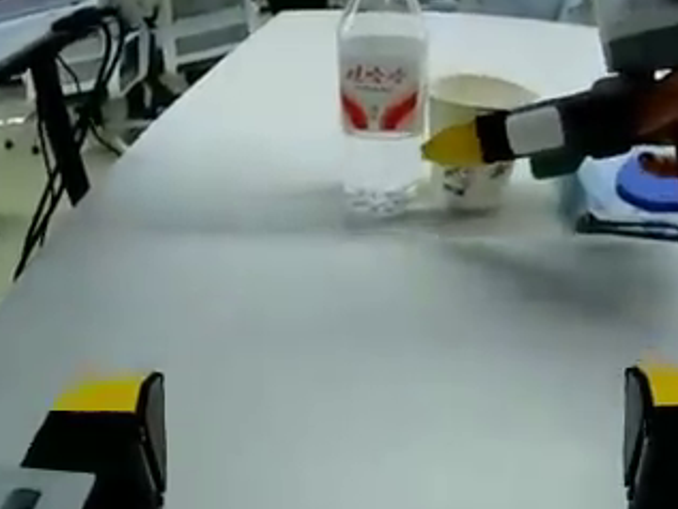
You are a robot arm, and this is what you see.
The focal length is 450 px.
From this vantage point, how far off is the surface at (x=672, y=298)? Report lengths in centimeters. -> Roughly 22.2 cm.
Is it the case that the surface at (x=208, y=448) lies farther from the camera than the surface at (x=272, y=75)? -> No.
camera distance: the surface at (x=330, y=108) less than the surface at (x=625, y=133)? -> No.
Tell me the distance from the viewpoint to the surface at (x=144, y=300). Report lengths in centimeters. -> Roughly 24.8 cm.
